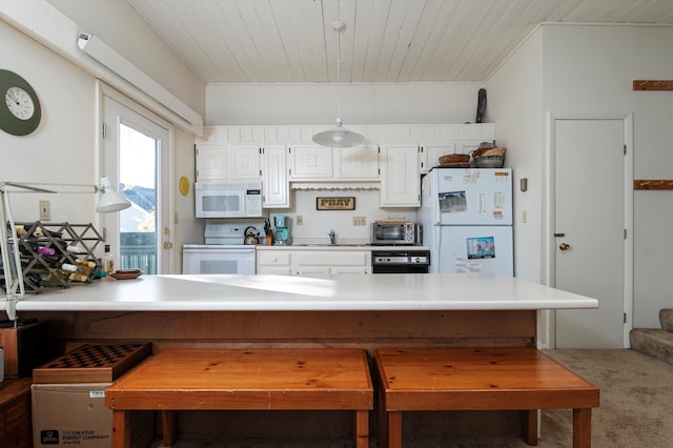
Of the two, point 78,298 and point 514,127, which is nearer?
point 78,298

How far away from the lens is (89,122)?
214cm

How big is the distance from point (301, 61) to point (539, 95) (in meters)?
2.32

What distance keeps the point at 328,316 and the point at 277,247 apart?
2108 mm

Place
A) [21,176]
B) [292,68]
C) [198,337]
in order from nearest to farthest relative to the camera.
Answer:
1. [198,337]
2. [21,176]
3. [292,68]

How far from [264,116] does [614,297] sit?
399cm

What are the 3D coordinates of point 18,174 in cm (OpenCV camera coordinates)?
(-164, -26, 167)

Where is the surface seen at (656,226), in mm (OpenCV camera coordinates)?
(2728, 22, 2766)

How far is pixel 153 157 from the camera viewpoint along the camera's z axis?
2947mm

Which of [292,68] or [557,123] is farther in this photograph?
[292,68]

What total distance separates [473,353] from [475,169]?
229 cm

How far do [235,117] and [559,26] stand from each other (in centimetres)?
341

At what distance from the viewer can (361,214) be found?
403 centimetres

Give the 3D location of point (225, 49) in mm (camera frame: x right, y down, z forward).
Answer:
(-1094, -1716, 3201)

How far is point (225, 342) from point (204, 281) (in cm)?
29

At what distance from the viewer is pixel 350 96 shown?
157 inches

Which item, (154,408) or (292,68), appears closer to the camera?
(154,408)

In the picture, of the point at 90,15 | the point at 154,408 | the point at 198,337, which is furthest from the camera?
the point at 90,15

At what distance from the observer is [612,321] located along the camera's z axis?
109 inches

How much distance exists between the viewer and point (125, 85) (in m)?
2.33

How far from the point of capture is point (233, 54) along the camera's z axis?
129 inches

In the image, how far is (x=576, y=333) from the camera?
2.79 meters

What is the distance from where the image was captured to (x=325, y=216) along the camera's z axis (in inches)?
159
